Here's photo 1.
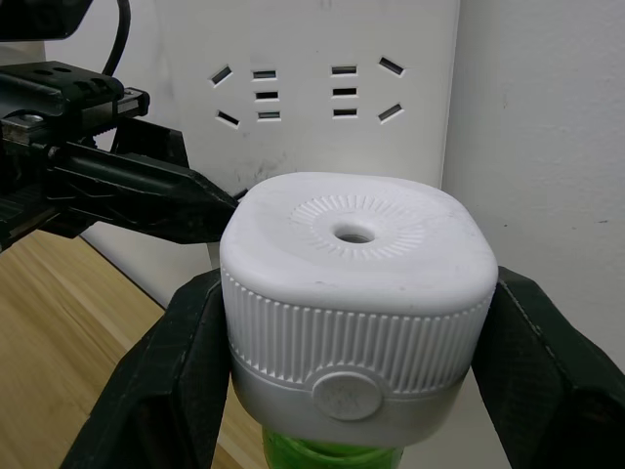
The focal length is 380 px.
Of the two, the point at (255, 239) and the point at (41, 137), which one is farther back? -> the point at (41, 137)
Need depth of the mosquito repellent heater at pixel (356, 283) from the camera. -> 6.6 cm
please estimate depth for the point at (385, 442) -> 7.9 cm
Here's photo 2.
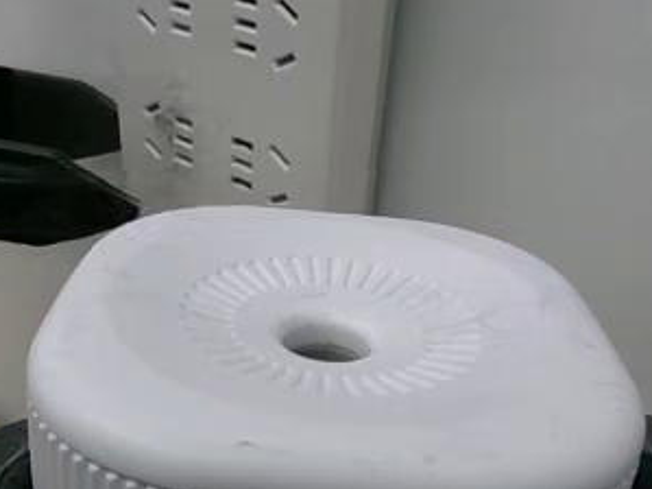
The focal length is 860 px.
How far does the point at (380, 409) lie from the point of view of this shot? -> 7.1 cm
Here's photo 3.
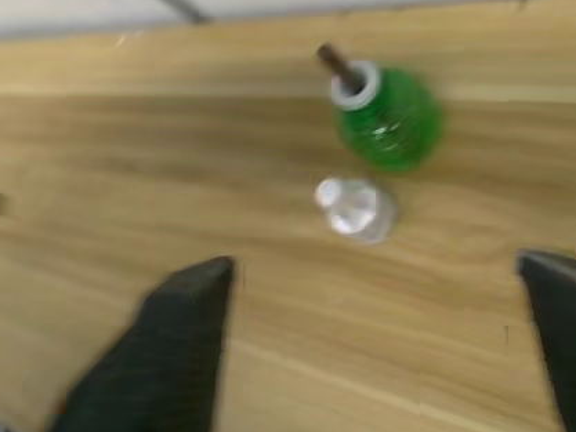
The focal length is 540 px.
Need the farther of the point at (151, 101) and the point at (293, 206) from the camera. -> the point at (151, 101)
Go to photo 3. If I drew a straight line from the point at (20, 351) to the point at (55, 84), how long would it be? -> 22.2 cm
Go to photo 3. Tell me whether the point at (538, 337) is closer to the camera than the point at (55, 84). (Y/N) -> Y
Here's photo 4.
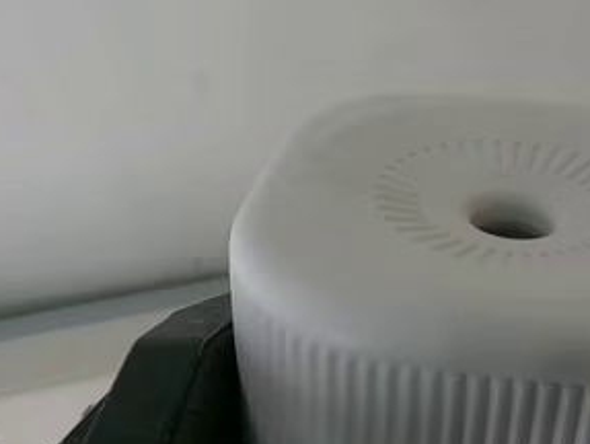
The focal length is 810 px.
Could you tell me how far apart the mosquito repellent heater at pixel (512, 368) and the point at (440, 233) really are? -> 1.7 cm
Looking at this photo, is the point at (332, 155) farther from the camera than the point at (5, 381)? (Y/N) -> N
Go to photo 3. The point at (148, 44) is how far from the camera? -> 41.3 cm
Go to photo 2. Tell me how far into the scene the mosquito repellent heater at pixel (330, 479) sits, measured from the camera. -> 6.3 cm
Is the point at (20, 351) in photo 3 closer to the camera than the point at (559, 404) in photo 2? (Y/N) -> N
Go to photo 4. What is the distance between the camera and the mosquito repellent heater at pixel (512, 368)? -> 6.2 cm
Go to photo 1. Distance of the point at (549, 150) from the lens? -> 14.1 cm
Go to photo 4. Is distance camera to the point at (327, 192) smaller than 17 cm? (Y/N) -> Y
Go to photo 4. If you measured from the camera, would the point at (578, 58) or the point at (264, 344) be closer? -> the point at (264, 344)
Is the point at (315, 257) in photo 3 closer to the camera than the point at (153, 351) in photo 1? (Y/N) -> N
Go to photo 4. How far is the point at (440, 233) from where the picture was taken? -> 7.5 cm
